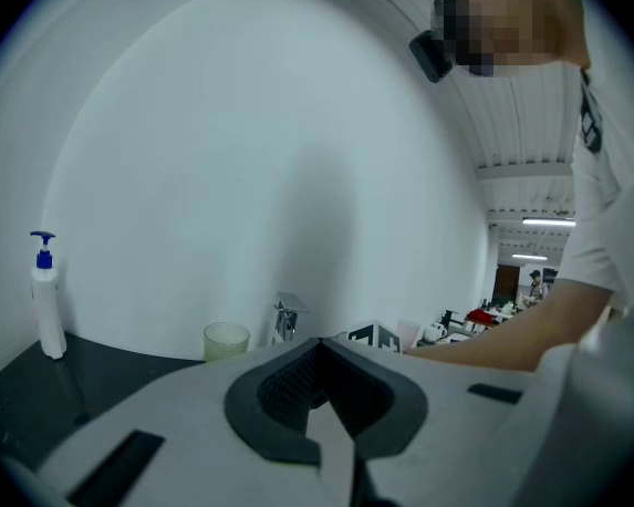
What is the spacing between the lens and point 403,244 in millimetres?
603

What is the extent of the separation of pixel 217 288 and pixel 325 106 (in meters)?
0.537

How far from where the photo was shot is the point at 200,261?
282 millimetres

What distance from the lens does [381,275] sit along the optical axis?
548mm

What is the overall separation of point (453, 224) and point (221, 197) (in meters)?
1.258

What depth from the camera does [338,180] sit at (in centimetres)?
42.1

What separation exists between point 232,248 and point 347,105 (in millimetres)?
534

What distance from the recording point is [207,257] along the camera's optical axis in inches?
11.32

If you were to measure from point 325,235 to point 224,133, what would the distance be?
32.6 cm

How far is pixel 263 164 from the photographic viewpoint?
1.061 ft

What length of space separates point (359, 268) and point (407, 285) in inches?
12.68

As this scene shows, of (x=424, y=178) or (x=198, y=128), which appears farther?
(x=424, y=178)

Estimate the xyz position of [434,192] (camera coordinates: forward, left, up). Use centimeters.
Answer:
(73.3, -60.6, 31.9)

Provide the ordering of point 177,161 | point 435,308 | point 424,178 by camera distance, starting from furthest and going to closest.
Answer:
point 435,308 → point 424,178 → point 177,161

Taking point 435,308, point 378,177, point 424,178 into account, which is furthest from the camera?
point 435,308

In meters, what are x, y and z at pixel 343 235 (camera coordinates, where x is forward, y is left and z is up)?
(0.447, -0.072, 0.050)

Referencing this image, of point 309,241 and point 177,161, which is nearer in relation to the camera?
point 177,161

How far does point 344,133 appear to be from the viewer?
0.419m

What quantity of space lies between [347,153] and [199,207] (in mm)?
400

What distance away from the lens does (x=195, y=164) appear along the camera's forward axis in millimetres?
255

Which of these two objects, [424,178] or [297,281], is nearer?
[297,281]

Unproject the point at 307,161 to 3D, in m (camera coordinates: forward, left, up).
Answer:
(0.372, 0.024, 0.223)

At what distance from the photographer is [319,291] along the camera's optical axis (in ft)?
1.391
